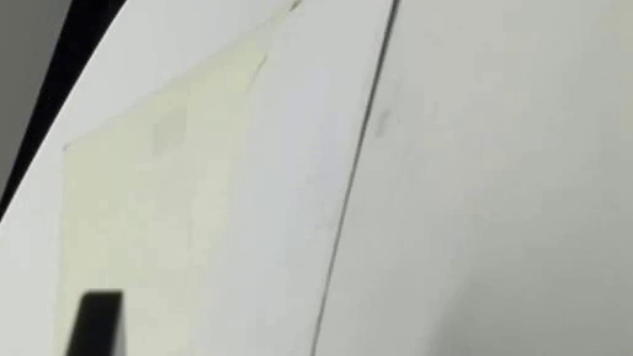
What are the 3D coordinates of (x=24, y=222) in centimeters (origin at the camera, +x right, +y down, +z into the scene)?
(-18.8, 2.8, 56.3)

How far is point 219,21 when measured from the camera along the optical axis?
0.461m

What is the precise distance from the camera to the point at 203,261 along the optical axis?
0.350m

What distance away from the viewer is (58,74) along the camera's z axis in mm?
2375

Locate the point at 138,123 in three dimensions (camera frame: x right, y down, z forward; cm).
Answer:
(-8.5, -2.6, 42.5)

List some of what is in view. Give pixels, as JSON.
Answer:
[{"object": "cover", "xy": [533, 147]}]

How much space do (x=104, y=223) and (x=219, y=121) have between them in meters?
0.087

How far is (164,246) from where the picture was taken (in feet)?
1.228

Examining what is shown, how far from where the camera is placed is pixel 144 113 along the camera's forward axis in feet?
1.389

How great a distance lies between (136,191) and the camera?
40.7 cm

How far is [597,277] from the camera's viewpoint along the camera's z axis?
0.514ft

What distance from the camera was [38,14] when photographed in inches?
91.56
